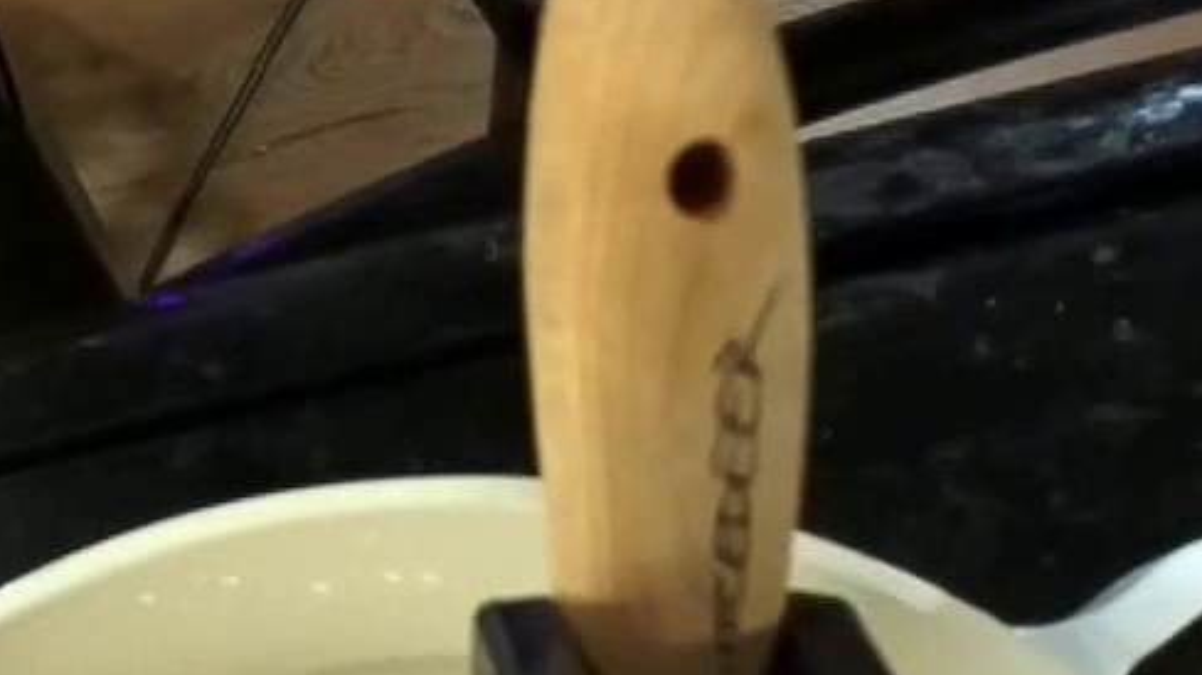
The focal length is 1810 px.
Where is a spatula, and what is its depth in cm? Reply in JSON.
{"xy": [668, 309], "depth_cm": 14.8}
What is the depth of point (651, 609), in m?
0.161
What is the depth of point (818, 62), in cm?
43.2
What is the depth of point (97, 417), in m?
0.347
